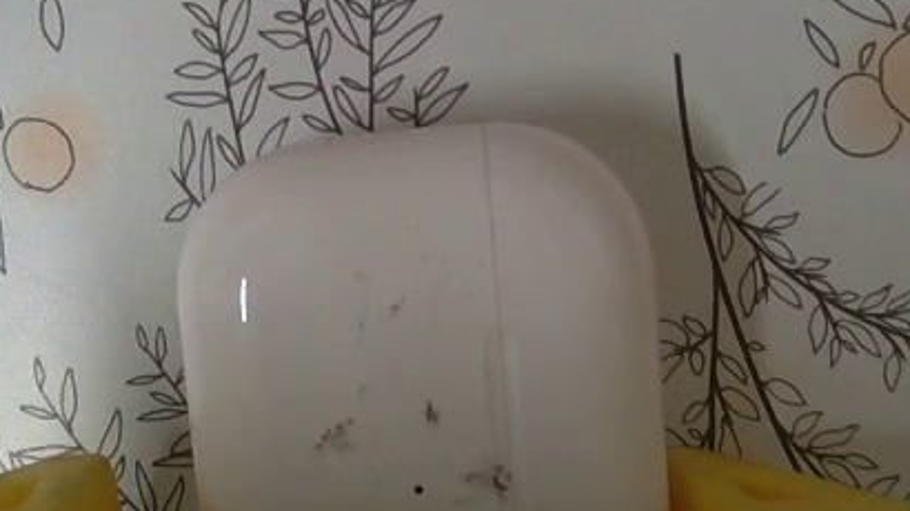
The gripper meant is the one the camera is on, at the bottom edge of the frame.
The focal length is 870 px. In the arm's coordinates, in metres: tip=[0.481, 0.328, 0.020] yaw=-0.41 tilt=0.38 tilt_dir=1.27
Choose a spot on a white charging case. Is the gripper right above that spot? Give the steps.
White charging case: at (422, 407)
Where the gripper would land: (383, 492)
Gap right in the picture ≈ 0.004 m
Gap up in the picture ≈ 0.015 m
Picture right, in the arm's axes = (cos(yaw), sin(yaw)) = (cos(-0.41), sin(-0.41)) = (0.917, -0.399)
Picture up, in the arm's axes = (-sin(yaw), cos(yaw)) = (0.399, 0.917)
Move = gap right × picture right + gap up × picture up = 0.004 × (0.917, -0.399) + 0.015 × (0.399, 0.917) = (0.010, 0.012) m
Target = tip + move = (0.481, 0.328) + (0.010, 0.012) = (0.491, 0.340) m
Length of the move = √(0.010² + 0.012²) = 0.016 m
Lined up (within 0.02 m)? 0.016 < 0.02, so yes
